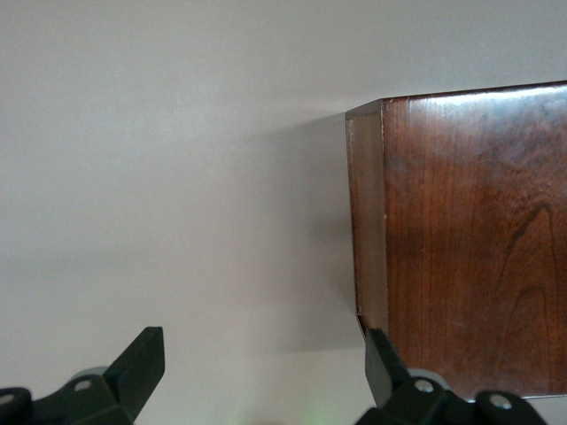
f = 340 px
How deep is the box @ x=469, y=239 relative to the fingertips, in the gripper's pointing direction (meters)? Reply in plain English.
Counting only the direction the gripper points, the box @ x=469, y=239 is ahead of the jaw tips by 0.187 meters.
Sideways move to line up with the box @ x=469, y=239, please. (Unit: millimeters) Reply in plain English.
Relative to the jaws, the side-to-side position of the box @ x=469, y=239 is 197 millimeters to the right.
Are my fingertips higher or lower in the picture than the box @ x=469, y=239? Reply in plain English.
In the picture, the fingertips appear lower than the box @ x=469, y=239.
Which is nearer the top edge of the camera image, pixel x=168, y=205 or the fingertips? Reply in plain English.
Pixel x=168, y=205 is closer to the top edge than the fingertips.
